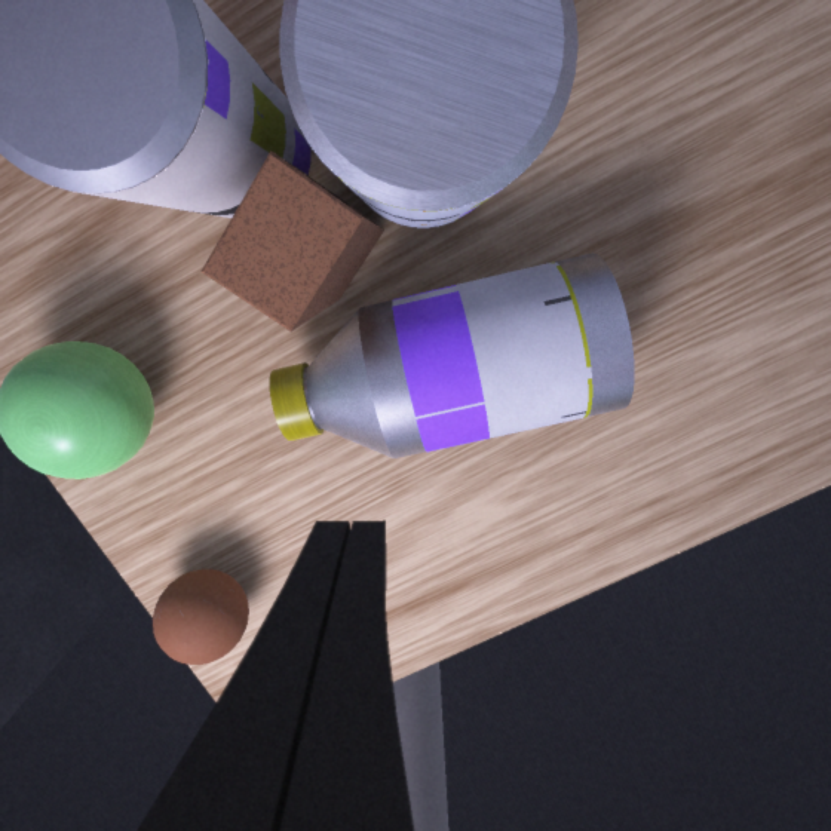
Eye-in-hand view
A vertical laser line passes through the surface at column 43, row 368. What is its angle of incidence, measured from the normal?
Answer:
Approx. 49°.
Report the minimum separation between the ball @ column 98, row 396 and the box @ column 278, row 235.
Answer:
Approx. 7.4 cm.
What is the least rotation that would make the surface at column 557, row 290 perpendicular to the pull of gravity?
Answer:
Approx. 48°.
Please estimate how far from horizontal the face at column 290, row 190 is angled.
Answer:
Approx. 0°.
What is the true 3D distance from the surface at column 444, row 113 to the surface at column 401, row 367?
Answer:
Approx. 9.3 cm.
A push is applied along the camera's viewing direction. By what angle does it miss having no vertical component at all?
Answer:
Approx. 74°.
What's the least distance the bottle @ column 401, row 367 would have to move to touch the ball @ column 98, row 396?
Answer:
Approx. 5.5 cm.
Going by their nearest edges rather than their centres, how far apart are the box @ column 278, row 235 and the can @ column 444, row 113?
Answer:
Approx. 0.4 cm.
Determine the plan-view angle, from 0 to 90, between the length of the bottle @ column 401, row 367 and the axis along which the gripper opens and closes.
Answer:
Approx. 13°.
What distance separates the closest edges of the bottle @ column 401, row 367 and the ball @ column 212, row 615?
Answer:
Approx. 8.3 cm.
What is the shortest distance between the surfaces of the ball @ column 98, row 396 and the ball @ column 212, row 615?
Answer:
Approx. 6.0 cm.
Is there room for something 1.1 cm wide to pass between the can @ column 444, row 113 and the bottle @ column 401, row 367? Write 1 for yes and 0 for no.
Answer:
1
